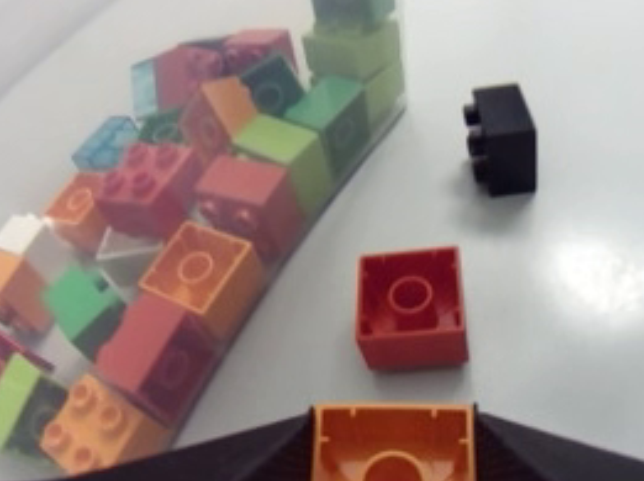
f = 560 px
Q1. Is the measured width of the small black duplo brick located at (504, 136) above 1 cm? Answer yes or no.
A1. yes

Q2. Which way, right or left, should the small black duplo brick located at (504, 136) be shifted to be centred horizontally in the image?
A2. left

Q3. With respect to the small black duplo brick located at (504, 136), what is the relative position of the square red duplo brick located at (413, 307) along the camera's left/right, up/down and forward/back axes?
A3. 3.3 cm to the left, 5.9 cm down and 1.5 cm back

